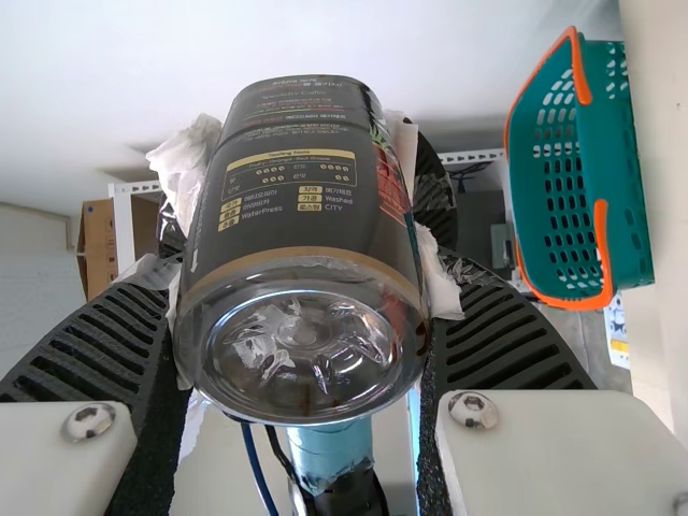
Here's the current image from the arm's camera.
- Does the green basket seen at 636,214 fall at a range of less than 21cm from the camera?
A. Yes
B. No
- B.
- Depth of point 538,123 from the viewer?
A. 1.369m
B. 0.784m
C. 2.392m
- B.
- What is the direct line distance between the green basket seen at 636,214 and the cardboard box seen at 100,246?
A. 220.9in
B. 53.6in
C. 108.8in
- B.
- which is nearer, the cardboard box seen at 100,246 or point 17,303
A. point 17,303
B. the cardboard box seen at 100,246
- B.
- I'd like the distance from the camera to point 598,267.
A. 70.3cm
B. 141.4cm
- A.
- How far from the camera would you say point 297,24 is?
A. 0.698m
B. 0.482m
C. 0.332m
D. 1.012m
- A.
